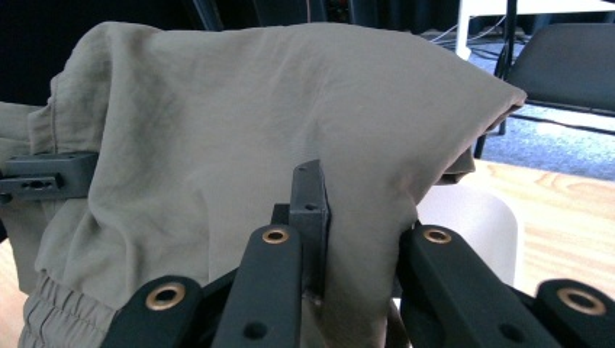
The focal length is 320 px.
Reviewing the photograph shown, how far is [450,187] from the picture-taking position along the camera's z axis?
272 mm

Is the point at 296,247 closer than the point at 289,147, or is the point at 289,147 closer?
the point at 296,247

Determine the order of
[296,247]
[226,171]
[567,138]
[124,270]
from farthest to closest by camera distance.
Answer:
[567,138] → [226,171] → [124,270] → [296,247]

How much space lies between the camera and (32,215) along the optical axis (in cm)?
16.2

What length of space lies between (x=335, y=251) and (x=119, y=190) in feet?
0.42

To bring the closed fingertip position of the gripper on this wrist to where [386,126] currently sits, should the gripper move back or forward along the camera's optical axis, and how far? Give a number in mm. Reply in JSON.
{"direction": "back", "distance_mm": 25}

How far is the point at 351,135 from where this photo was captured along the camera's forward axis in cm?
9.0

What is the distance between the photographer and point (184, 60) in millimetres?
172

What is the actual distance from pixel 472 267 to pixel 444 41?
2070 millimetres

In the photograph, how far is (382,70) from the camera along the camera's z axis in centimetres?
9.9

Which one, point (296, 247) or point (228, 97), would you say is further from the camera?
point (228, 97)

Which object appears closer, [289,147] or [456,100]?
[456,100]

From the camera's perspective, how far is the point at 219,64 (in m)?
0.17

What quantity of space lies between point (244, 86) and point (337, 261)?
113 millimetres

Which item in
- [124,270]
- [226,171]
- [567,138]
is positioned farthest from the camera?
[567,138]

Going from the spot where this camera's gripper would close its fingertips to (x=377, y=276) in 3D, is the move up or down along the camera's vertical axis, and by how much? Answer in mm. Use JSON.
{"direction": "down", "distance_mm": 18}

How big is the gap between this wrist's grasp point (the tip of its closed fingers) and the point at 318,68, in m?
0.05

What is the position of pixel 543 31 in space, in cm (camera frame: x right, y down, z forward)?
(67.3, -40.9, 88.7)

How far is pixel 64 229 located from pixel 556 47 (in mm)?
1077

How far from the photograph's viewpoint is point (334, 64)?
11.6 cm

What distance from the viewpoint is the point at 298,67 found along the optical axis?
13.8cm

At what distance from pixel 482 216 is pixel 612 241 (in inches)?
5.77

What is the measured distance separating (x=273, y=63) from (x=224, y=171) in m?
0.06

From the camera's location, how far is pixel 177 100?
0.17 m

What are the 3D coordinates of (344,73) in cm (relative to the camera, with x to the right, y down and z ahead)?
(1.3, -3.5, 10.8)

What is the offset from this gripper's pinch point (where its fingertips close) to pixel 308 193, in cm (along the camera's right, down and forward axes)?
(-0.8, -0.3, -2.4)

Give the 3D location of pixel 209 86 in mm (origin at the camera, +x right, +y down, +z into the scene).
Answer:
(-53, -48, 171)
